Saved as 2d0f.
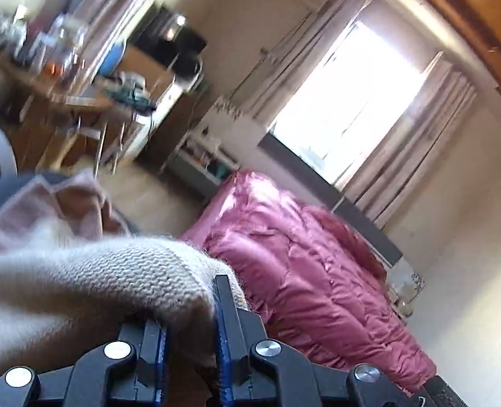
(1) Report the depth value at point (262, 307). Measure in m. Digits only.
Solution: 1.08
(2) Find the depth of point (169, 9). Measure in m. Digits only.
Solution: 2.10
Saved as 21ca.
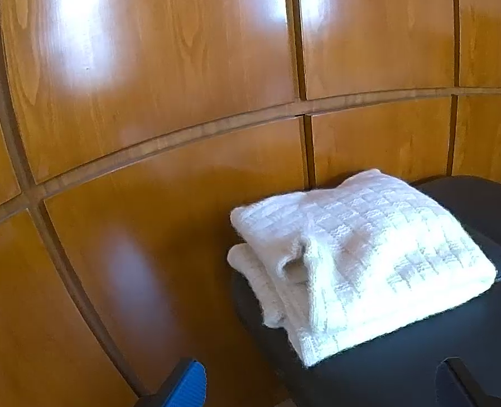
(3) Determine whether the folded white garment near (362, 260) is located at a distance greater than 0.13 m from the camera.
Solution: yes
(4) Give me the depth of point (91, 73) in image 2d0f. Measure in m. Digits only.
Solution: 1.44
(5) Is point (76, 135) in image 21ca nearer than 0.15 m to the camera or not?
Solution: no
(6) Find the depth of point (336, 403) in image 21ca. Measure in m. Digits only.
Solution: 0.23
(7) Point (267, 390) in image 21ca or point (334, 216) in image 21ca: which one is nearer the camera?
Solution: point (334, 216) in image 21ca
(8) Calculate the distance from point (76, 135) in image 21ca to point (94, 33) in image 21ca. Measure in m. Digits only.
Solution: 0.12
